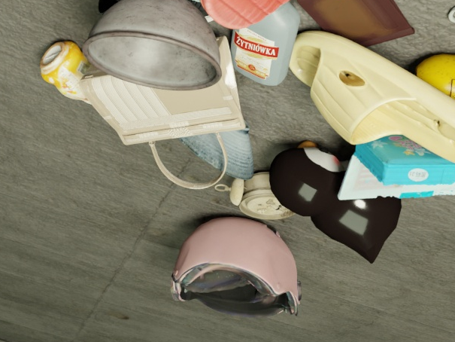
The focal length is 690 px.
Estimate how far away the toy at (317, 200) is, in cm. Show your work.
Edge pixels: (275, 156), (391, 233)
Actual size ≈ 19.7 cm
Apparent size = sqrt((391 - 275)^2 + (233 - 156)^2) = 139 px
Depth = focal length * actual size / apparent size = 690 * 19.7 / 139 = 97.8 cm
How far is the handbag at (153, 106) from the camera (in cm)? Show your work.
Edge pixels: (84, 98), (231, 56)
Actual size ≈ 18.9 cm
Apparent size = sqrt((231 - 84)^2 + (98 - 56)^2) = 153 px
Depth = focal length * actual size / apparent size = 690 * 18.9 / 153 = 85.2 cm
